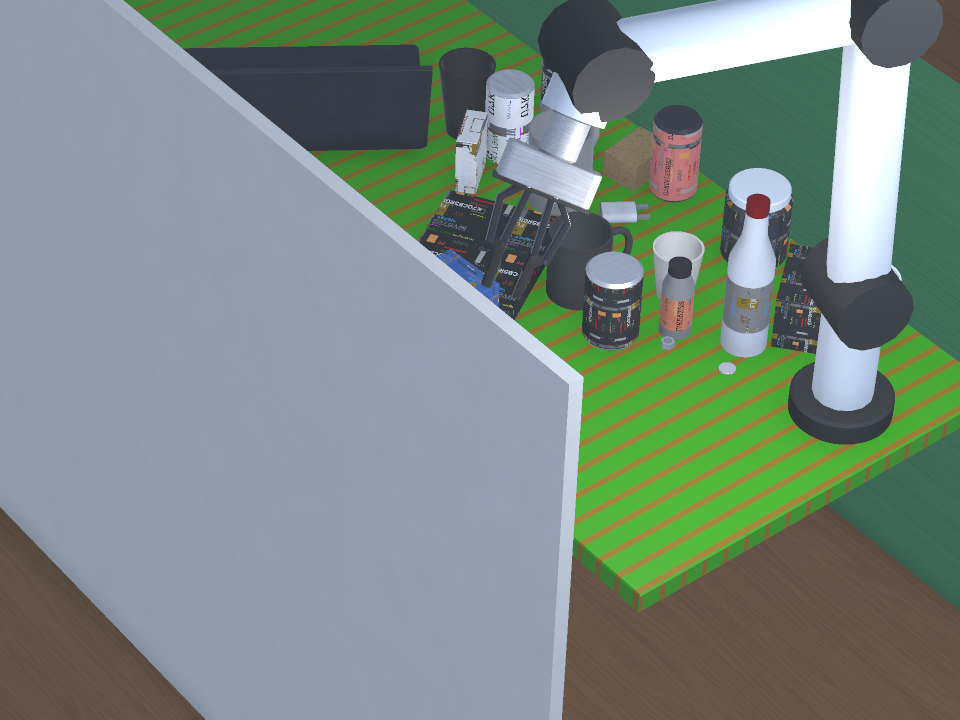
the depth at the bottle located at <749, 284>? 3.84m
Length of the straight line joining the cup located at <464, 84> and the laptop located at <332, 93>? 0.20m
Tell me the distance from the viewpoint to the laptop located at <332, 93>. 4.08m
